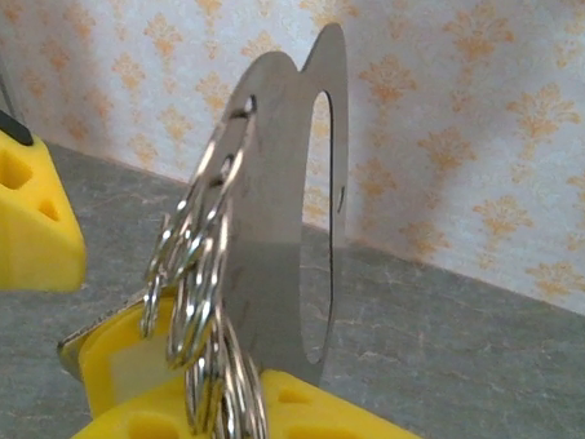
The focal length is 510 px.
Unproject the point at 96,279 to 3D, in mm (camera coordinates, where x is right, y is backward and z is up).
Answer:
(-240, -601, -73)

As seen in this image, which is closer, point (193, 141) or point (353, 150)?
point (353, 150)

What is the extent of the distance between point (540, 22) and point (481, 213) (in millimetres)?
206

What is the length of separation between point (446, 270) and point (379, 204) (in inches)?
4.49

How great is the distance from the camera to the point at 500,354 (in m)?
0.539

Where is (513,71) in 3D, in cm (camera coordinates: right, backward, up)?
(19.6, -46.3, 13.2)

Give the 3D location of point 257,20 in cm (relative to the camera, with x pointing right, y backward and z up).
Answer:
(-3.8, -54.0, 21.7)

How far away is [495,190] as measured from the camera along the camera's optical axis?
0.540 m

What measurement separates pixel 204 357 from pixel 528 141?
1.639 feet

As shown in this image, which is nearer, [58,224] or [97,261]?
[58,224]

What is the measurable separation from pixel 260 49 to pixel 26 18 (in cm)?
38.9

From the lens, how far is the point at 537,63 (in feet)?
1.476

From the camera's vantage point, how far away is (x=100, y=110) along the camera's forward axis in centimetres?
74.2

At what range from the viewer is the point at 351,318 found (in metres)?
0.569

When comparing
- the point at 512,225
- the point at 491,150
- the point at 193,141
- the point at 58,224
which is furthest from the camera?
the point at 193,141

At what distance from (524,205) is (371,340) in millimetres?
210

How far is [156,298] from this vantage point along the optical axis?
0.219 ft

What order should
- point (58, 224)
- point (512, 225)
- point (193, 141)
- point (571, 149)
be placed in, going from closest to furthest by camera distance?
point (58, 224) < point (571, 149) < point (512, 225) < point (193, 141)

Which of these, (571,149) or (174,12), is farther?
(174,12)

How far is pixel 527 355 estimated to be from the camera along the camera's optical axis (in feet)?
1.767

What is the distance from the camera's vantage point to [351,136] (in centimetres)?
57.6

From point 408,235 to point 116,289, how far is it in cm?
35.7

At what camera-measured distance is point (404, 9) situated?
470 millimetres
